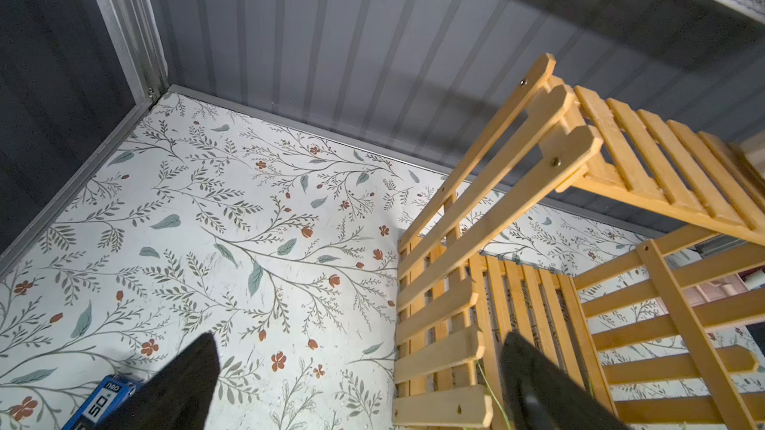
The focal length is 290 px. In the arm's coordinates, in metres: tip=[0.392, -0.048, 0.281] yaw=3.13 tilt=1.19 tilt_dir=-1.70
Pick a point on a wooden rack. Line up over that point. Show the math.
Wooden rack: pixel (457, 278)
Going straight down, the gripper lands at: (286, 410)
Offset right in the picture ~ 0.129 m
Offset up in the picture ~ 0.084 m
Picture right, in the arm's axes = (cos(yaw), sin(yaw)) = (cos(3.13), sin(3.13)) = (-1.000, 0.012)
Picture up, in the arm's axes = (-sin(yaw), cos(yaw)) = (-0.012, -1.000)
Move = offset right * picture right + offset up * picture up = 0.129 * (-1.000, 0.012) + 0.084 * (-0.012, -1.000) = (-0.130, -0.082) m
New position = tip + move = (0.392, -0.048) + (-0.130, -0.082) = (0.262, -0.130) m
Length of the move = sqrt((-0.130)**2 + (-0.082)**2) = 0.154 m
Already lined up (within 0.02 m)? 0.154 >= 0.02, so no
